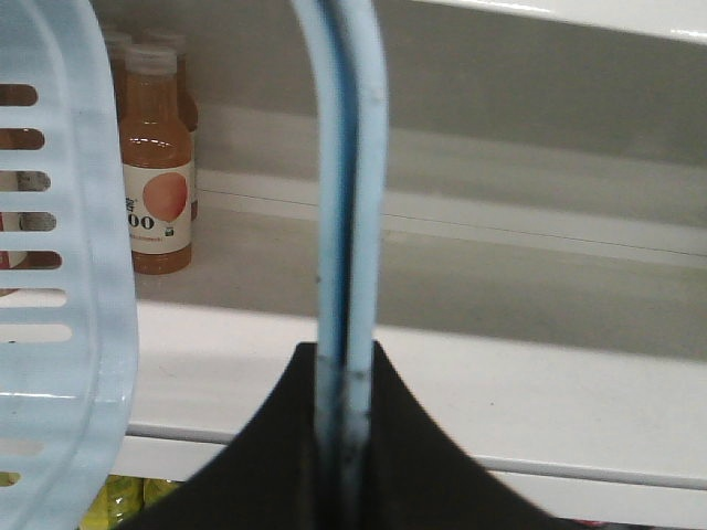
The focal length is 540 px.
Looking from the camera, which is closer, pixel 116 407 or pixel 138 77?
pixel 116 407

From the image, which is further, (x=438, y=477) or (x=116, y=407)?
(x=116, y=407)

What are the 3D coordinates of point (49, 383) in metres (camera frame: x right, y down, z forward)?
(-0.122, 0.059, 0.229)

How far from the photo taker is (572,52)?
565 millimetres

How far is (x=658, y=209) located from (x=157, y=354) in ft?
1.901

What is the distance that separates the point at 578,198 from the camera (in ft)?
2.121

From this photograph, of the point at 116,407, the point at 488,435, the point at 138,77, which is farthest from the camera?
the point at 138,77

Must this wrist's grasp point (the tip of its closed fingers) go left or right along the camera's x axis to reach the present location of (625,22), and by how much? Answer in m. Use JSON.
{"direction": "right", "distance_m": 0.122}

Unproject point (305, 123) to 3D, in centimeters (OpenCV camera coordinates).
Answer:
(-4.0, -12.9, 59.1)

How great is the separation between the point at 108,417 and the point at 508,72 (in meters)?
0.512

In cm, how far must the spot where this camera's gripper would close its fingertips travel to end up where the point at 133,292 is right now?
15.7

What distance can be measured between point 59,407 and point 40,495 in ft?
0.124

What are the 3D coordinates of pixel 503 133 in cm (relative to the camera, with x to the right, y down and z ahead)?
(18.0, -12.2, 61.1)

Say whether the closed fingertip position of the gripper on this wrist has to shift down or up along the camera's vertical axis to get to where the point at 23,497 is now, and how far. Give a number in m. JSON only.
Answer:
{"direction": "down", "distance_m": 0.060}

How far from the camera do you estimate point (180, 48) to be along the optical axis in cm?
49.6

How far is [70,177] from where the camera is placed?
23.0 cm

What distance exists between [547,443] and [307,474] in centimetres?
36.0

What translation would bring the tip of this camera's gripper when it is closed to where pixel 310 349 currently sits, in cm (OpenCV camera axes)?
(-0.6, -0.9, -1.1)

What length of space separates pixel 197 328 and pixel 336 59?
0.374m

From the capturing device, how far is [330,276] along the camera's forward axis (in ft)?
0.315

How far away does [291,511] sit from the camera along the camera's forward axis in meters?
0.060

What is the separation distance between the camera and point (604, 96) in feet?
1.924

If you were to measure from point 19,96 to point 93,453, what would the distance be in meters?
0.142

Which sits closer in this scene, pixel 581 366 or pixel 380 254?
pixel 581 366

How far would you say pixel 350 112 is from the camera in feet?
0.292

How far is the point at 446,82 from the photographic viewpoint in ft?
1.921

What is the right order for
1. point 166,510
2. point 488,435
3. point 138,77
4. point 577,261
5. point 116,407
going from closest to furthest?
point 166,510 → point 116,407 → point 488,435 → point 138,77 → point 577,261
